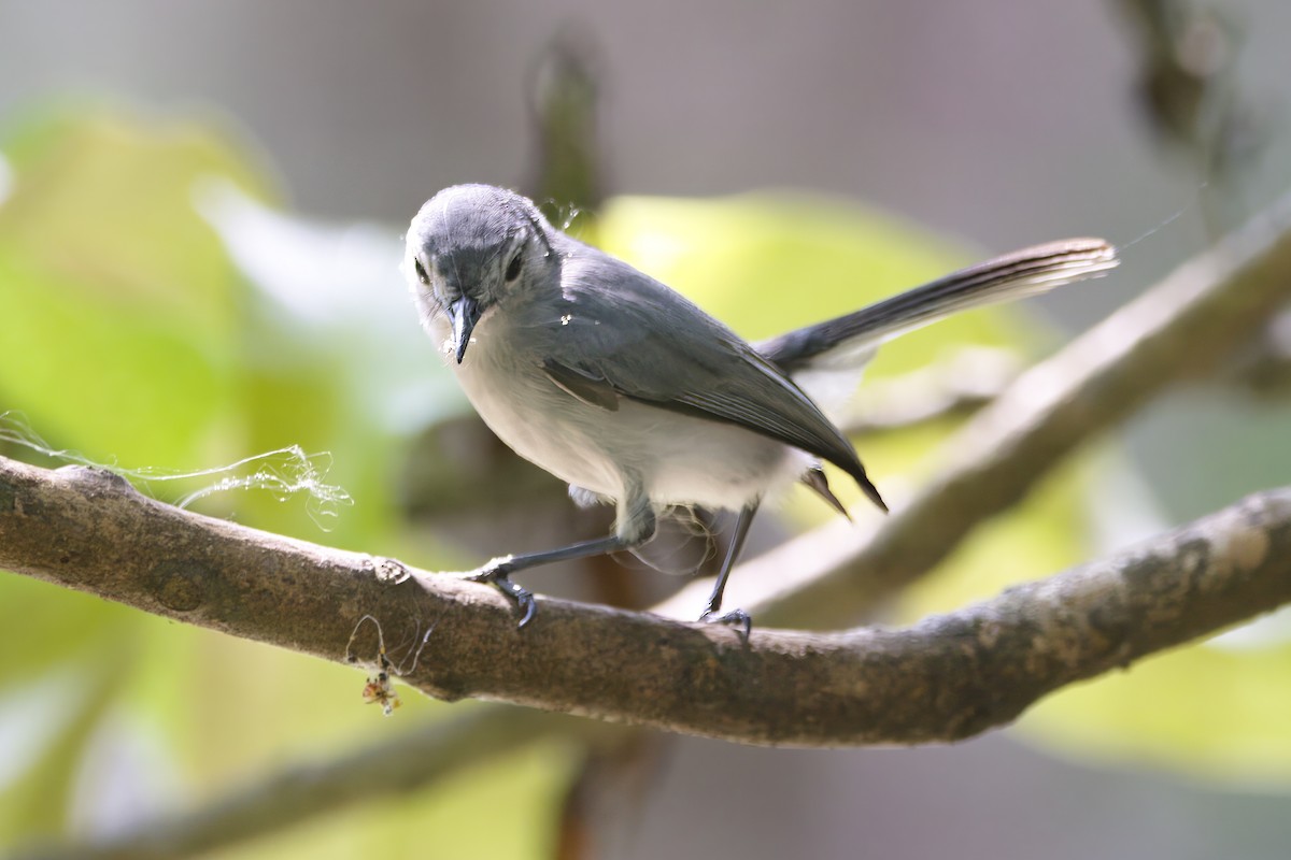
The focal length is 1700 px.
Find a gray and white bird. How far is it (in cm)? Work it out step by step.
Location: (657, 370)
Edges: (445, 355), (1102, 272)
Size in pixels = sqrt((1102 - 445)^2 + (355 - 272)^2) = 662 px
Real size ≈ 8.7 cm
Depth = focal length * real size / size in pixels = 1700 * 8.7 / 662 = 22.3 cm
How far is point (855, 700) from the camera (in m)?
0.23
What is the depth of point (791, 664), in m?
0.23
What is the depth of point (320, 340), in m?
0.28
